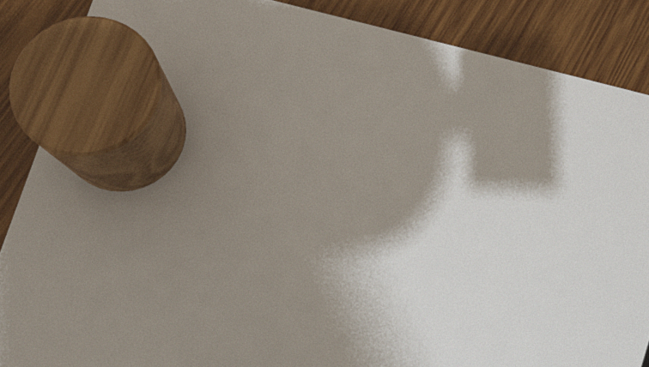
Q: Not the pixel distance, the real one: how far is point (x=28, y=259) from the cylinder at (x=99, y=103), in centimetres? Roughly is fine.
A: 6 cm.
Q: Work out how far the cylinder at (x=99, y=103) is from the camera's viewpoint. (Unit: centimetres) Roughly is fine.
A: 19 cm.
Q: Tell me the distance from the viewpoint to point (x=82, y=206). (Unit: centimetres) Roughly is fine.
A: 23 cm.
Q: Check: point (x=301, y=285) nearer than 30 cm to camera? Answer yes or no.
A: Yes.
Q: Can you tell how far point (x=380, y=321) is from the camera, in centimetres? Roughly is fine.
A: 22 cm.
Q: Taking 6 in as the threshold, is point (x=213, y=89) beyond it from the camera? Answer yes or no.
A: Yes.
